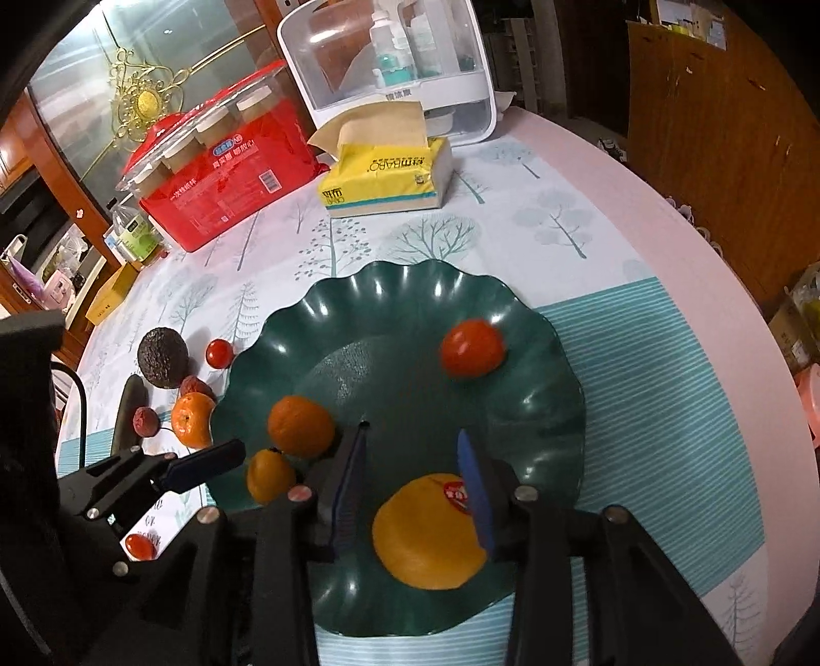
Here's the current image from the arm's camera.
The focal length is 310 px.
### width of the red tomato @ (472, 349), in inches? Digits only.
1.5

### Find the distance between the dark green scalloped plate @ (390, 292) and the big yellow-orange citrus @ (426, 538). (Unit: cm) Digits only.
16.7

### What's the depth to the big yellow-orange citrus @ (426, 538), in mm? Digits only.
107

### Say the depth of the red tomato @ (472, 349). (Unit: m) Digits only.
0.167

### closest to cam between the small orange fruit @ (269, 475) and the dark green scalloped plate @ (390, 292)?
small orange fruit

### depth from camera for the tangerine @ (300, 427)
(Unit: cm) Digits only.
16.6

